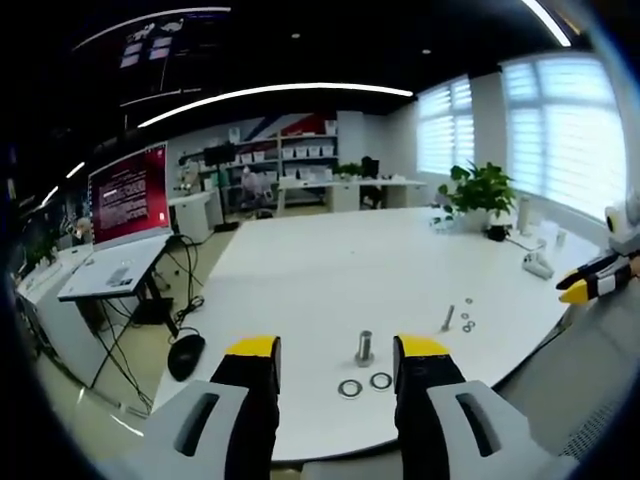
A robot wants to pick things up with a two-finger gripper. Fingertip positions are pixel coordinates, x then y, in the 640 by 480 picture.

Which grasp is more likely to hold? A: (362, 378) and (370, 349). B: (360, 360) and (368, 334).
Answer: B

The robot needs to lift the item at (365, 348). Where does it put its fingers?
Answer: [[353, 344], [377, 346]]

